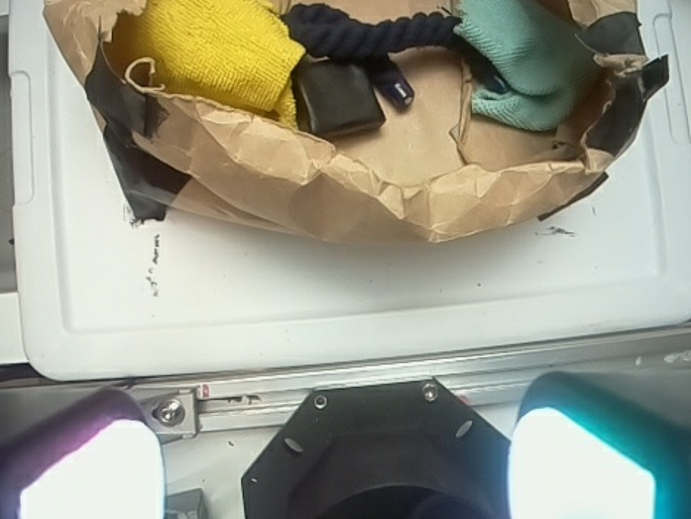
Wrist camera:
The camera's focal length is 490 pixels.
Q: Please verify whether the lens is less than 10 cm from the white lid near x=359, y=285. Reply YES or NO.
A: NO
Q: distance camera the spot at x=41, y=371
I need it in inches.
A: roughly 10.6 in
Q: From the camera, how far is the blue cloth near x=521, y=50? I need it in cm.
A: roughly 26.3 cm
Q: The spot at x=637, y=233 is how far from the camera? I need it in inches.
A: roughly 11.2 in
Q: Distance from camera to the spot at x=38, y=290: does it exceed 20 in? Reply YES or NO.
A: NO
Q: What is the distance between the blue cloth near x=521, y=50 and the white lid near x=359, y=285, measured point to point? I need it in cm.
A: roughly 15.7 cm
